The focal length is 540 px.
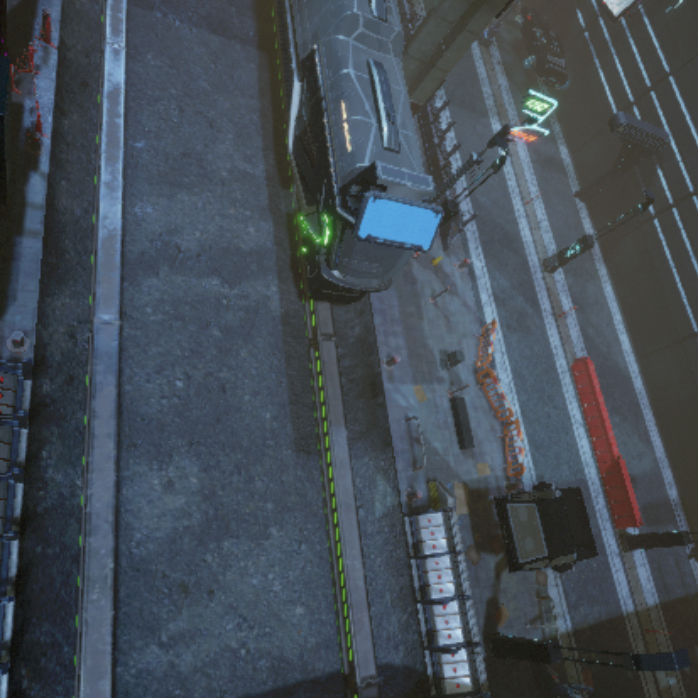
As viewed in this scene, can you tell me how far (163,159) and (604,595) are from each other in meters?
21.7

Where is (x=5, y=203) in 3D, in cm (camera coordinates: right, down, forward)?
(-882, -375, 1406)

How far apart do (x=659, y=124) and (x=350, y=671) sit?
26.4 m

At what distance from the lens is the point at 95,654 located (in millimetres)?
12024

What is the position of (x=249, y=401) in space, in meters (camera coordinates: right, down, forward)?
(-3.04, 1.60, 16.63)

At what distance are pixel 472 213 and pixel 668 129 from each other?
10.5 m

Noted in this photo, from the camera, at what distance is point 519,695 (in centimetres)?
1628

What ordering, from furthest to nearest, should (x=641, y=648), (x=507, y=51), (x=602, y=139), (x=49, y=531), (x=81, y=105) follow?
(x=507, y=51) → (x=602, y=139) → (x=641, y=648) → (x=81, y=105) → (x=49, y=531)

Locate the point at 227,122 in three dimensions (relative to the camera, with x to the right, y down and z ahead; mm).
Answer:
(-4509, -8433, 20143)

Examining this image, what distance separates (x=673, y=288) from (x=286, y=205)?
17681 millimetres

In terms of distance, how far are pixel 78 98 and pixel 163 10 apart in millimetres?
6166

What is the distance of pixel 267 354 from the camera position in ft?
57.5

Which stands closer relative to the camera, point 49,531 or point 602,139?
point 49,531

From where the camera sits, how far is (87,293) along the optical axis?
15.4m

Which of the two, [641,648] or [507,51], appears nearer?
[641,648]

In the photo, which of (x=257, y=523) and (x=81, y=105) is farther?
(x=81, y=105)

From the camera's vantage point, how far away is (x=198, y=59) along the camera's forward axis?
20.5 m

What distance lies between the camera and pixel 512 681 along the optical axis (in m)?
16.3

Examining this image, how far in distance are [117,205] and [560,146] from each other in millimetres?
23934

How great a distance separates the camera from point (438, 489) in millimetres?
16910

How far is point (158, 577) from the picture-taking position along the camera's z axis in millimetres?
13785

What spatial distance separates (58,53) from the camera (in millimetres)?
16638

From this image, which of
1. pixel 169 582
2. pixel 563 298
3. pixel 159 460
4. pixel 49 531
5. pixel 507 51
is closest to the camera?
pixel 49 531
